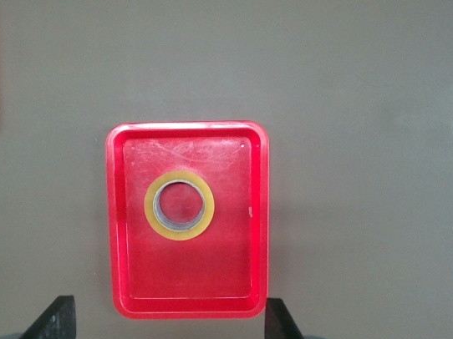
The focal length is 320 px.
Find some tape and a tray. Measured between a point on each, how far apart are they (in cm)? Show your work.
Tape: at (173, 230), depth ≈ 52.7 cm
Tray: at (206, 272), depth ≈ 57.5 cm
Difference in the image plane ≈ 9.8 cm
Depth difference = 57.5 - 52.7 = 4.8 cm
Distance = √(difference in the image plane² + depth difference²) = √(9.8² + 4.8²) = 10.9 cm
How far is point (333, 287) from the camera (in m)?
0.573
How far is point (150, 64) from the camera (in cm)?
54.1
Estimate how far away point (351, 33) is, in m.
0.529
